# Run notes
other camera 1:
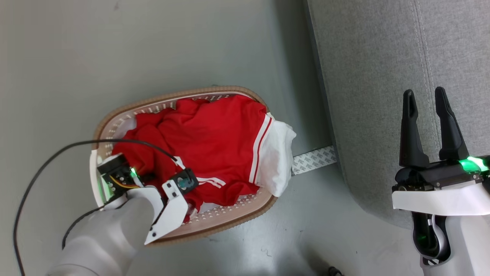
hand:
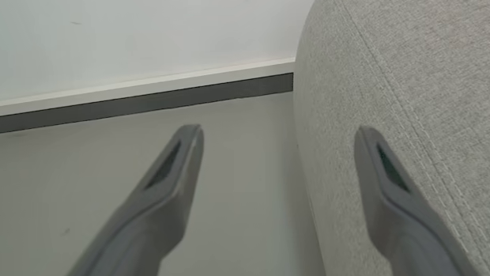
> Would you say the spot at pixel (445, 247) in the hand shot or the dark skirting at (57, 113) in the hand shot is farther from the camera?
the dark skirting at (57, 113) in the hand shot
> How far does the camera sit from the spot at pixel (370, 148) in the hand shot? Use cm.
approximately 9.6 centimeters
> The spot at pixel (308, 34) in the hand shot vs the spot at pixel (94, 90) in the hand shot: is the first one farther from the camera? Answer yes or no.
no
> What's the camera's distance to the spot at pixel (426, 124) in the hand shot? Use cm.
approximately 18.4 centimeters
